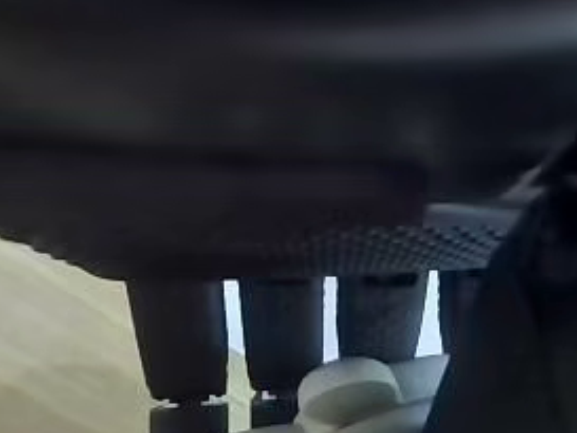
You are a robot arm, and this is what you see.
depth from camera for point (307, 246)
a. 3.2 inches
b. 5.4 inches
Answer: a.
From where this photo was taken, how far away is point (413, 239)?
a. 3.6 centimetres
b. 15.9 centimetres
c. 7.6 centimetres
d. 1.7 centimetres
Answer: c.
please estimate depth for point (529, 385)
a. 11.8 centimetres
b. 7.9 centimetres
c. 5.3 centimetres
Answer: c.
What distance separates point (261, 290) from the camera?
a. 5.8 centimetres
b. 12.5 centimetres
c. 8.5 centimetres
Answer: b.
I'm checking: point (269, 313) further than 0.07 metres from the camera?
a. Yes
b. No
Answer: a.
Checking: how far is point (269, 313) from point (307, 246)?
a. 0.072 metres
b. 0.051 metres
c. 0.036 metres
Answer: b.
